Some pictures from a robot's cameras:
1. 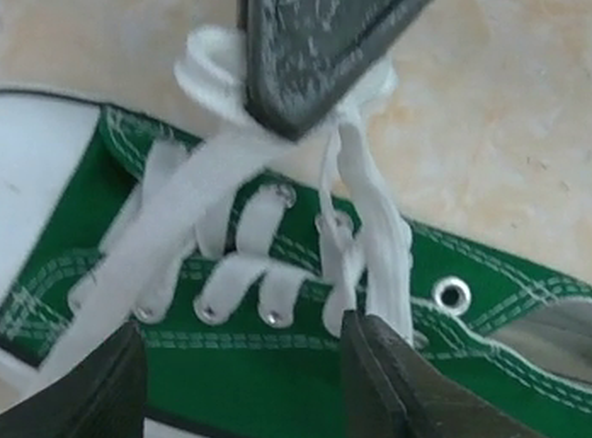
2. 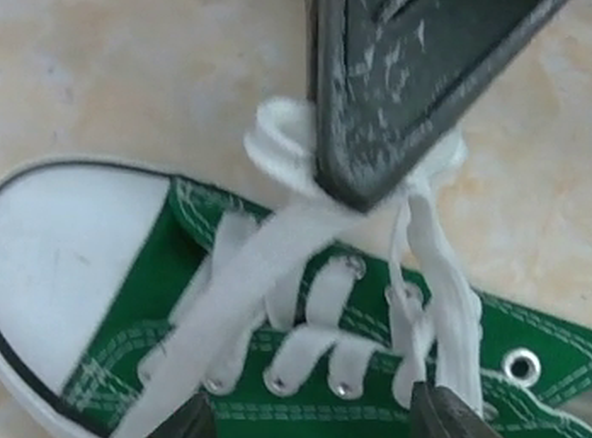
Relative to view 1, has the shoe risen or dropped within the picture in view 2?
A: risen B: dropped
B
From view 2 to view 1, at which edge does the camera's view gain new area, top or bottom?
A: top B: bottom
B
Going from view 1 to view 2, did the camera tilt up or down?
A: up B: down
A
